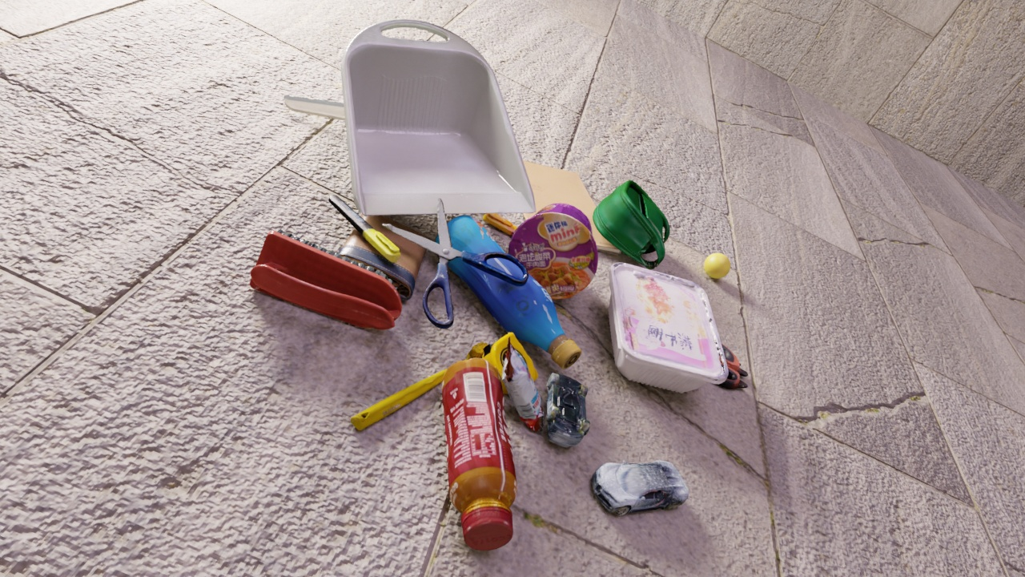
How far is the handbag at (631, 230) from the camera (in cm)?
109.9
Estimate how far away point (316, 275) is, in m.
0.683
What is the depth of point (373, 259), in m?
0.806
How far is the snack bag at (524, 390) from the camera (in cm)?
71.1
